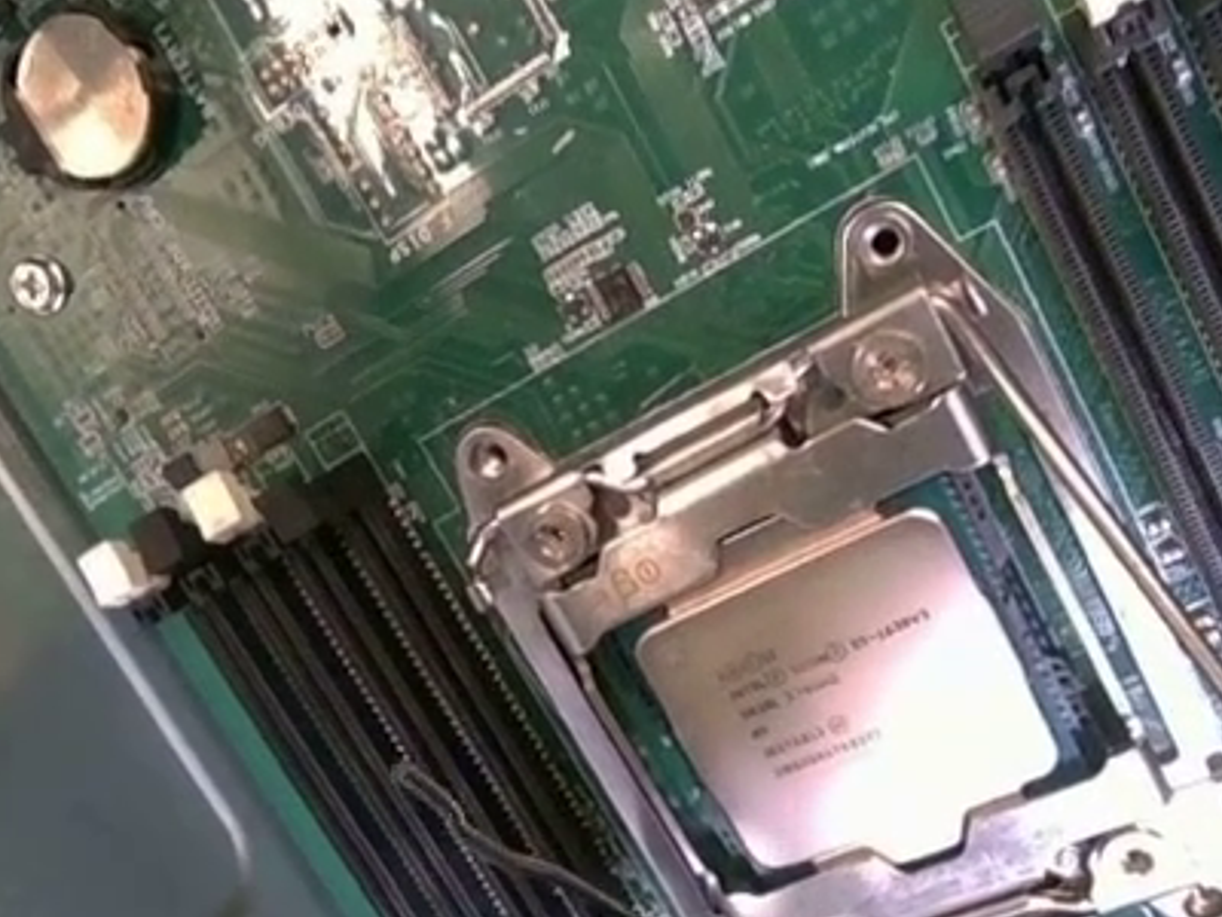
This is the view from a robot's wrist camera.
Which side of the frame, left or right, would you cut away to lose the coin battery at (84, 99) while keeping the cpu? Left
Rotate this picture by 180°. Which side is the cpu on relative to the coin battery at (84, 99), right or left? Left
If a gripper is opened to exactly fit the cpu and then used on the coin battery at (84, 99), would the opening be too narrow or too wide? Too wide
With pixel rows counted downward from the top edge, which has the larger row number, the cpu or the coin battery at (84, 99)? The cpu
